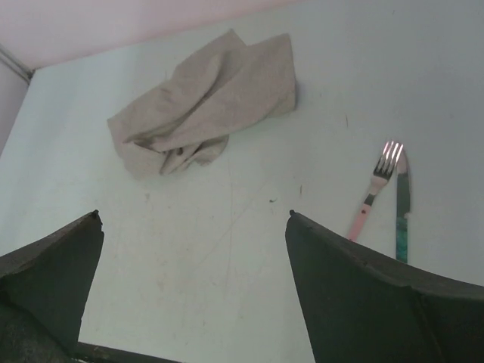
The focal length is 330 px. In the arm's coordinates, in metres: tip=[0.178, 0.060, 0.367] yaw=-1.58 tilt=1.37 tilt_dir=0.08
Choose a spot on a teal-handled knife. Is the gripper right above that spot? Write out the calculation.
Teal-handled knife: at (402, 212)
Going straight down, the gripper lands at: (299, 301)
Error right in the image ≈ 0.151 m
Error up in the image ≈ 0.107 m
Image right, in the arm's axes = (cos(yaw), sin(yaw)) = (cos(-1.58), sin(-1.58)) = (-0.009, -1.000)
Image up, in the arm's axes = (-sin(yaw), cos(yaw)) = (1.000, -0.009)
Move = error right × image right + error up × image up = 0.151 × (-0.009, -1.000) + 0.107 × (1.000, -0.009) = (0.106, -0.152) m
Goal = tip + move = (0.178, 0.060) + (0.106, -0.152) = (0.284, -0.092) m
Distance to move = √(0.106² + (-0.152)²) = 0.185 m
Lined up (within 0.02 m)? 0.185 ≥ 0.02, so no
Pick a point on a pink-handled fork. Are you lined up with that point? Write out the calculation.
Pink-handled fork: at (372, 196)
Going straight down, the gripper lands at: (299, 301)
Error right in the image ≈ 0.120 m
Error up in the image ≈ 0.137 m
Image right, in the arm's axes = (cos(yaw), sin(yaw)) = (cos(-1.58), sin(-1.58)) = (-0.009, -1.000)
Image up, in the arm's axes = (-sin(yaw), cos(yaw)) = (1.000, -0.009)
Move = error right × image right + error up × image up = 0.120 × (-0.009, -1.000) + 0.137 × (1.000, -0.009) = (0.136, -0.121) m
Goal = tip + move = (0.178, 0.060) + (0.136, -0.121) = (0.314, -0.061) m
Distance to move = √(0.136² + (-0.121)²) = 0.182 m
Lined up (within 0.02 m)? 0.182 ≥ 0.02, so no
